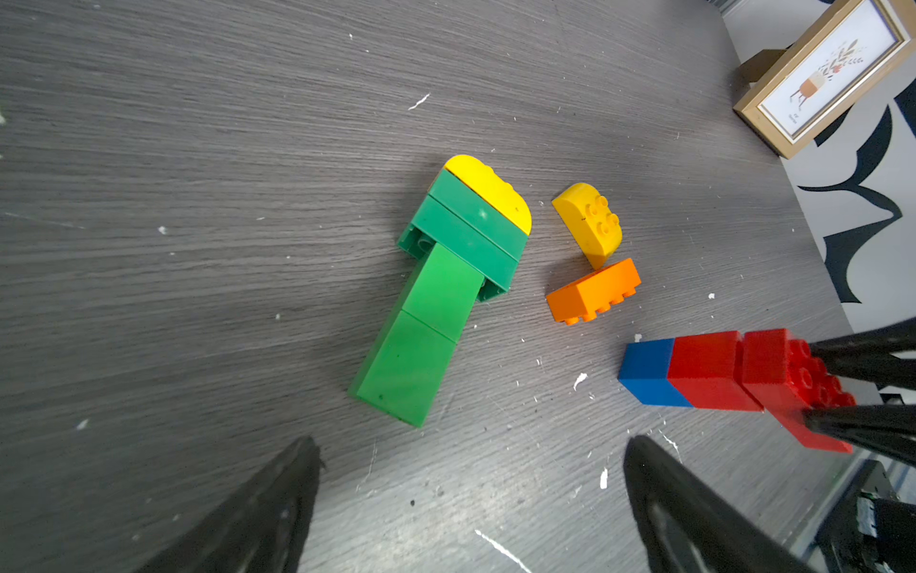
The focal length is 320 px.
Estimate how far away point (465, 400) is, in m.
0.18
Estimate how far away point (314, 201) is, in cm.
17.1
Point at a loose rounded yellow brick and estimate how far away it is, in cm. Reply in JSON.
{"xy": [589, 223], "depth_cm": 24.0}
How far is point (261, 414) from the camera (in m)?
0.14
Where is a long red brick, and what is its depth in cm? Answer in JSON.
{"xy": [793, 382], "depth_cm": 15.7}
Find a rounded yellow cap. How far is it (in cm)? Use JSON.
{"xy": [488, 194], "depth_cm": 18.4}
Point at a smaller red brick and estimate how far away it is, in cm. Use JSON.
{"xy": [709, 369], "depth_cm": 19.1}
